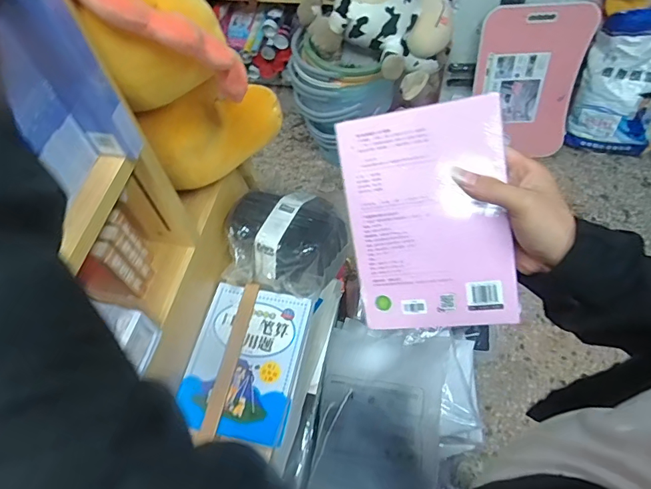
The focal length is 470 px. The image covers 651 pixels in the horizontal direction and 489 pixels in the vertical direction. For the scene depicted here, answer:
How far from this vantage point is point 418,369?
1214 mm

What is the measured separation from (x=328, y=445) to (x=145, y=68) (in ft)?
2.878

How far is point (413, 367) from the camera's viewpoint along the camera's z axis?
120.9 cm

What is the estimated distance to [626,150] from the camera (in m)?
1.898

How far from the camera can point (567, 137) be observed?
193.7 cm

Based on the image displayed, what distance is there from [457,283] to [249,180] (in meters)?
0.801

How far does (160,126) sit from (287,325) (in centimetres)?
46.3

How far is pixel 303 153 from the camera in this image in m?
2.071

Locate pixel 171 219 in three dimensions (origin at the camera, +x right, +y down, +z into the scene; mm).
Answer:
(-274, -44, 826)

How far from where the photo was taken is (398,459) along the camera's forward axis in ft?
3.457

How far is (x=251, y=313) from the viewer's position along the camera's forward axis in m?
0.990

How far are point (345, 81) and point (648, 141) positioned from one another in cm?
126.9

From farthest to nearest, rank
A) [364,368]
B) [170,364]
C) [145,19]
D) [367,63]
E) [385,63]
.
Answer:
[367,63]
[385,63]
[364,368]
[170,364]
[145,19]

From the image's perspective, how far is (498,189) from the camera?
396 mm

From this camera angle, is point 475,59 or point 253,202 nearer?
point 253,202

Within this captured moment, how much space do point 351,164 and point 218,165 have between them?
0.482 m

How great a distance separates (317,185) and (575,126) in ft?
3.538

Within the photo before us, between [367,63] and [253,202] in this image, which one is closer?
[253,202]

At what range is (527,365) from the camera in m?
1.518

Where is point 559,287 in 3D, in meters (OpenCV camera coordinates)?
(0.209, 0.038, 0.416)

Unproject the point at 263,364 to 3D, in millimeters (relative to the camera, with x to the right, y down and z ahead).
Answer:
(-123, 238, 926)

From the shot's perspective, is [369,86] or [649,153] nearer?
[369,86]

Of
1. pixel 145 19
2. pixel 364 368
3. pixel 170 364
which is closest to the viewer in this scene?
pixel 145 19
